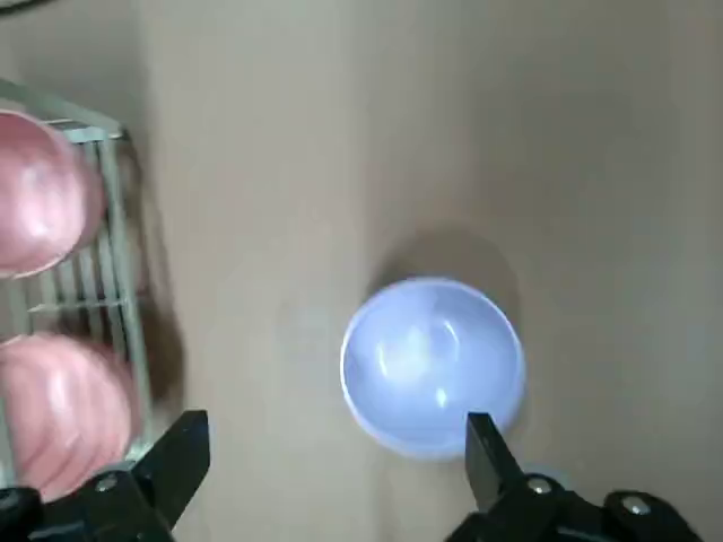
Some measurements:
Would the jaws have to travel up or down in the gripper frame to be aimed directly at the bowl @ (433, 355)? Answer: down
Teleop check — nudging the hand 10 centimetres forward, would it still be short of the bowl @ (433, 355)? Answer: yep
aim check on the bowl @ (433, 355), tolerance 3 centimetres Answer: nope
